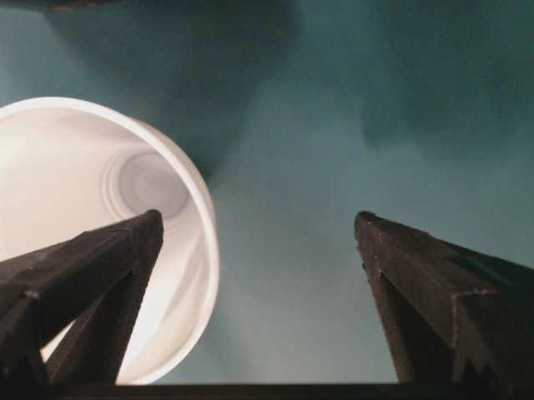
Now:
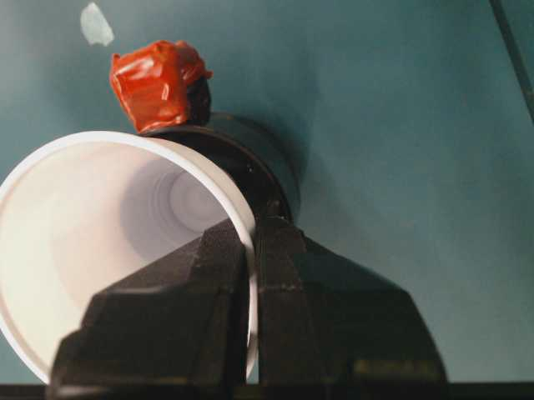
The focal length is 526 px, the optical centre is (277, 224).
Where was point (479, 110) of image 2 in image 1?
out of view
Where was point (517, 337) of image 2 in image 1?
[466, 101]
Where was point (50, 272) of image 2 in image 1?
out of view
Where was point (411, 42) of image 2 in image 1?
out of view
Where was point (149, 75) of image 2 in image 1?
out of view
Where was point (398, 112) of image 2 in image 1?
out of view
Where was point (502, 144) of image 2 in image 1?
out of view
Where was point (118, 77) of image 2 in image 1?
out of view
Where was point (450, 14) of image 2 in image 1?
out of view
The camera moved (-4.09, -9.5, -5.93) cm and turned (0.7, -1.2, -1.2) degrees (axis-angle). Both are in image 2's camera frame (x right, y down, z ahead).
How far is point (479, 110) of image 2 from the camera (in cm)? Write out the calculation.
In image 1: out of view, so can't triangulate
Depth ≈ 21.6 cm
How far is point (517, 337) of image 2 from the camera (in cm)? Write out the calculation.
In image 1: (466, 101)
Lens distortion: small
With the camera's turn undone = (466, 101) rotated by (-0.7, 1.2, 1.2) degrees = (480, 111)
Parallax in y = 111 − 337 = -226 px
Pixels from centre = 111 − 224 = -113 px
Depth = (focal length × move down − pixels from centre × move ahead) ÷ parallax = (526 × (-9.5) − (-113) × (-5.93)) ÷ (-226) = (-4997 − 670.09) ÷ (-226) = -5667.09 ÷ (-226) = 25.1 cm
